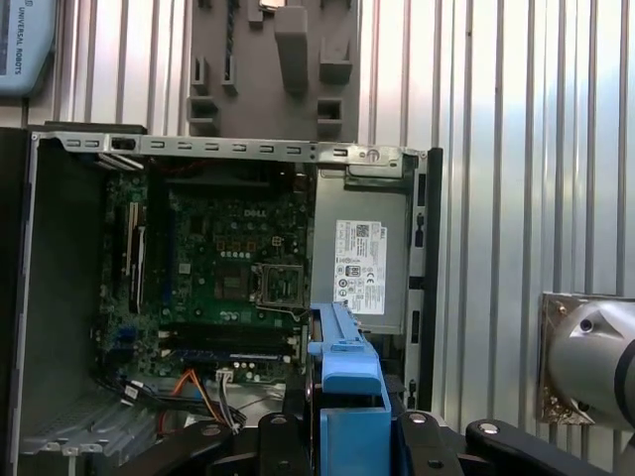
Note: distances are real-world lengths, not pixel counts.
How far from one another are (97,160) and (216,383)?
0.875 ft

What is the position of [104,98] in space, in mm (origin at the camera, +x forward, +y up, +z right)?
(495, 182, -267)

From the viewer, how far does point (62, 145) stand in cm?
32.4

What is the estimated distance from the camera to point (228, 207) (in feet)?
1.543

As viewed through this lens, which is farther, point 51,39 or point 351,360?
point 51,39

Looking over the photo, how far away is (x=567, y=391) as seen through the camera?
460 millimetres

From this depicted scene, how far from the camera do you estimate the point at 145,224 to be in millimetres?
401

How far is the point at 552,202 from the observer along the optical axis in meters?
0.493

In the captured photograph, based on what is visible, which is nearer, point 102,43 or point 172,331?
point 172,331

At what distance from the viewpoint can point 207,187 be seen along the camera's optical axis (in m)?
0.354

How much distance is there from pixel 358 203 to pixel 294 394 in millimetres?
217

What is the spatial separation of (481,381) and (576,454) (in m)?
0.155

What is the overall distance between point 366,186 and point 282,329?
21.6 centimetres

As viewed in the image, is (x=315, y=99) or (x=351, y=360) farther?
(x=315, y=99)

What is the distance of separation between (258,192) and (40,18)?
0.347 meters

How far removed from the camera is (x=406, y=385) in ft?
1.042

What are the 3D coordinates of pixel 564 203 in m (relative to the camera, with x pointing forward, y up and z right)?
(0.493, 0.049, 0.315)

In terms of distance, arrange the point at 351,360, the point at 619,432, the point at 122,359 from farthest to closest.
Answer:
the point at 619,432 → the point at 122,359 → the point at 351,360

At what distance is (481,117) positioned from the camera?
1.627 feet

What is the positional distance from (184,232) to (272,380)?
20.5cm

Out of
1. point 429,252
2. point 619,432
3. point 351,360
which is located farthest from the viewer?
point 619,432

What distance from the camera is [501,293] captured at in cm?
49.0

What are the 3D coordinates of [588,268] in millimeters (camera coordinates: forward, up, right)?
(491, -33, 345)
